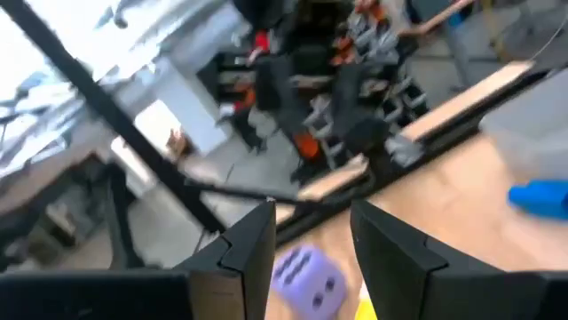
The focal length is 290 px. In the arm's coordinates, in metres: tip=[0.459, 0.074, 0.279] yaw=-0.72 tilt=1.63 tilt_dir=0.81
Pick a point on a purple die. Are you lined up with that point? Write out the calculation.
Purple die: at (308, 279)
Where the gripper would land if it went straight down: below the image
Gap right in the image ≈ -0.107 m
Gap up in the image ≈ 0.223 m
Image right, in the arm's axes = (cos(yaw), sin(yaw)) = (cos(-0.72), sin(-0.72)) = (0.752, -0.659)
Image up, in the arm's axes = (-sin(yaw), cos(yaw)) = (0.659, 0.752)
Move = gap right × image right + gap up × image up = -0.107 × (0.752, -0.659) + 0.223 × (0.659, 0.752) = (0.066, 0.238) m
Target = tip + move = (0.459, 0.074) + (0.066, 0.238) = (0.525, 0.312) m
Distance to move = √(0.066² + 0.238²) = 0.247 m
Lined up (within 0.02 m)? 0.247 ≥ 0.02, so no
